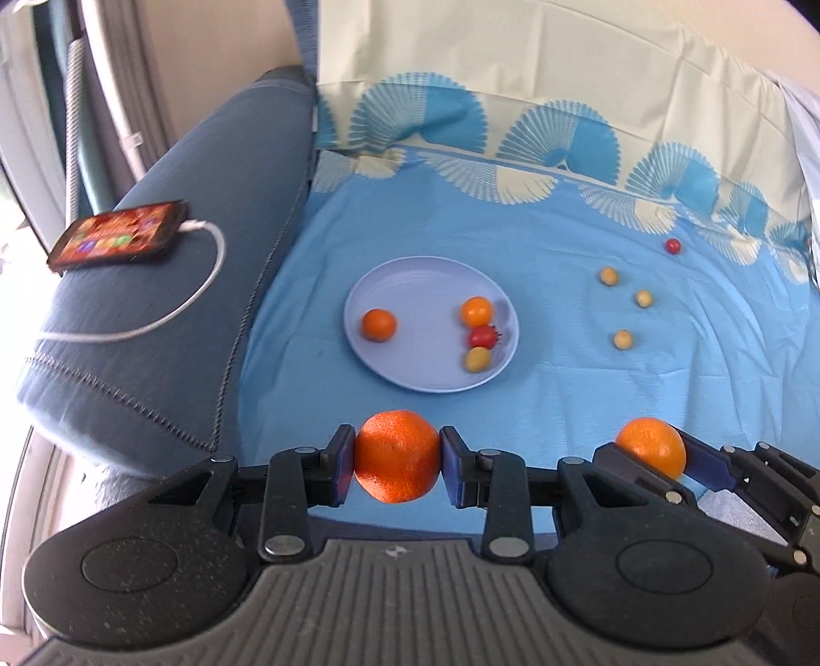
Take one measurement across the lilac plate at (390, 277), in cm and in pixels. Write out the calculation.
True size ≈ 19.5 cm
Edges: (343, 324), (518, 324)
Apparent size = 518 - 343 = 175 px
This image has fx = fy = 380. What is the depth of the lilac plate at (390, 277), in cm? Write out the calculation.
Distance = focal length · true size / apparent size = 380 · 19.5 / 175 = 42.3 cm
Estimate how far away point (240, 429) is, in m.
0.34
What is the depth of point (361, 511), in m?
0.31
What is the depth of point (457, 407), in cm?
37.6
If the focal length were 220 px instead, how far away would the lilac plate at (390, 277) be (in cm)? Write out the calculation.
Distance = focal length · true size / apparent size = 220 · 19.5 / 175 = 24.5 cm
